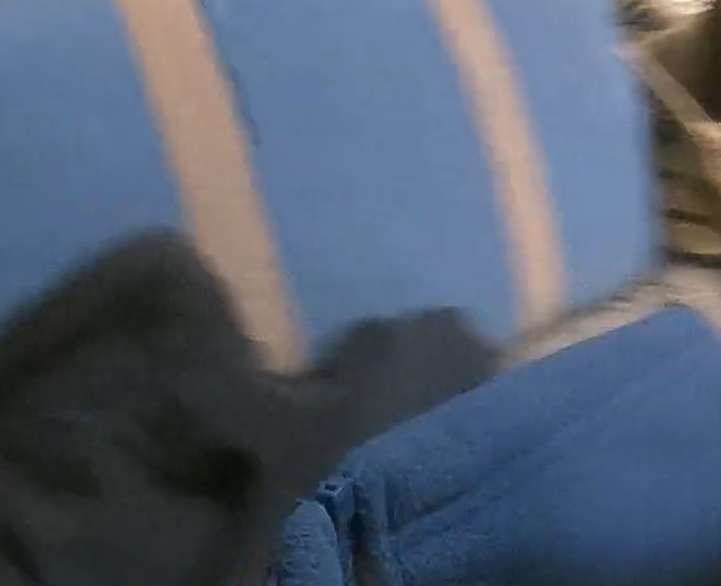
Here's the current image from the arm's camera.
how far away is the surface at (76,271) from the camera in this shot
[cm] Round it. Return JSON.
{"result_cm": 35}
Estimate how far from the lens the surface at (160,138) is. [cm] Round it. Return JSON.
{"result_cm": 41}
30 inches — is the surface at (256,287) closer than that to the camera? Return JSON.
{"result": true}
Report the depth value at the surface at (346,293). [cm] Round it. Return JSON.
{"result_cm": 47}
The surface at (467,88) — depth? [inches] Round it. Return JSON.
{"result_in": 21}
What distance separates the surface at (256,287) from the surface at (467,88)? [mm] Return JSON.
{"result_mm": 208}
